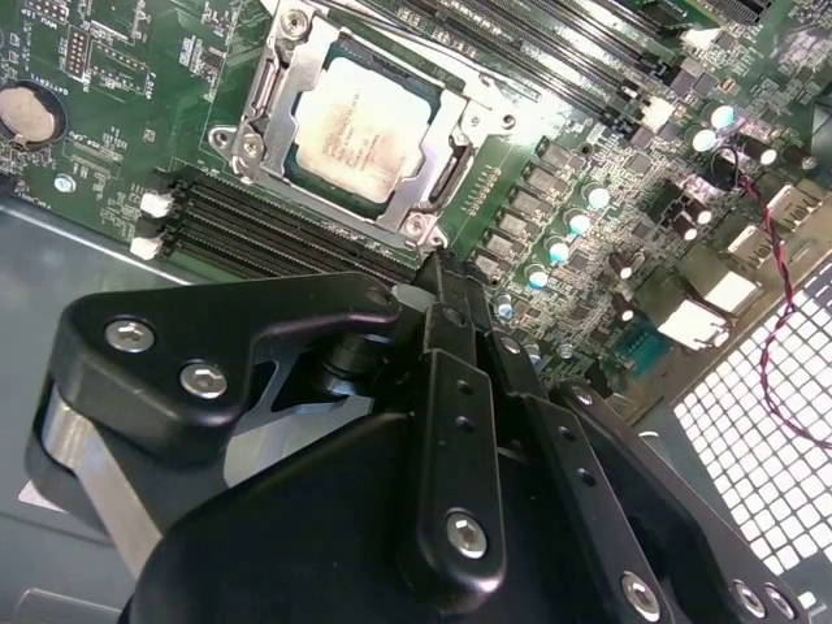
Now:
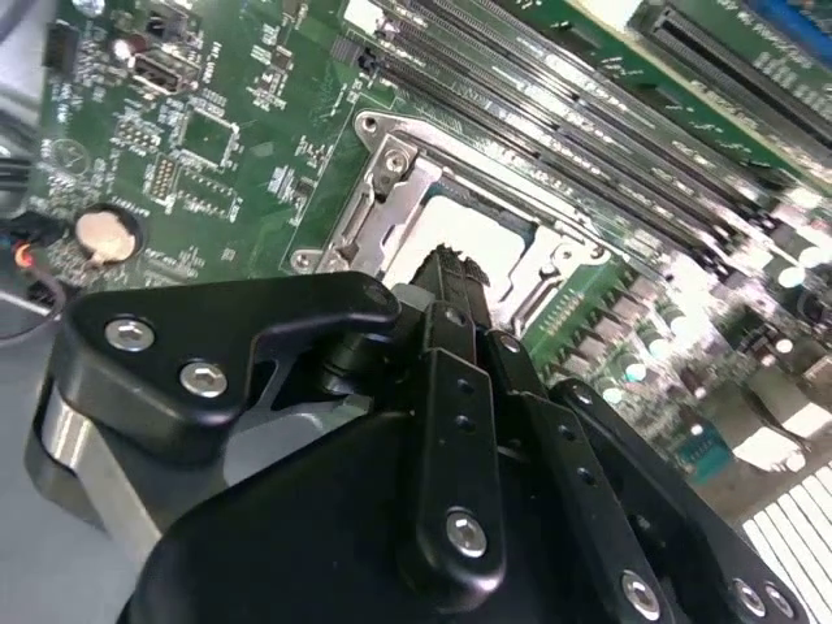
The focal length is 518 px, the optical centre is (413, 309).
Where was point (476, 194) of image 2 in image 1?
[377, 56]
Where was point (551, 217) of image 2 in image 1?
[457, 82]
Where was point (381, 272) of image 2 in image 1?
[294, 144]
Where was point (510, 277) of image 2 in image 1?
[421, 147]
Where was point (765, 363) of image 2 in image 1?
[688, 239]
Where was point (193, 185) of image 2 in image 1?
[106, 59]
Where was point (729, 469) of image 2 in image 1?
[664, 357]
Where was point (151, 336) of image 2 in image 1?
on the gripper
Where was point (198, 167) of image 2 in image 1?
[109, 39]
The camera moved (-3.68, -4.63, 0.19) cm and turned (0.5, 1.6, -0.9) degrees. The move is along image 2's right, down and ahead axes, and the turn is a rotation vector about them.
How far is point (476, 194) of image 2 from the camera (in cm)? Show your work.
In image 1: (377, 56)
Lens distortion: small
With the camera's turn undone = (377, 56) rotated by (-0.5, -1.6, 0.9) degrees = (367, 60)
Parallax in y = 60 - 194 = -134 px
Pixels from centre = 60 - 309 = -249 px
Depth = (focal length · move down - pixels from centre · move ahead) / parallax = (518 · (-4.63) - (-249) · 0.19) / (-134) = (-2398.34 - (-47.31)) / (-134) = -2351.03 / (-134) = 17.5 cm
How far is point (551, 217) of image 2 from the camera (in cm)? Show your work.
In image 1: (457, 82)
Lens distortion: small
With the camera's turn undone = (457, 82) rotated by (-0.5, -1.6, 0.9) degrees = (446, 88)
Parallax in y = 88 - 217 = -129 px
Pixels from centre = 88 - 309 = -221 px
Depth = (focal length · move down - pixels from centre · move ahead) / parallax = (518 · (-4.63) - (-221) · 0.19) / (-129) = (-2398.34 - (-41.99)) / (-129) = -2356.35 / (-129) = 18.3 cm
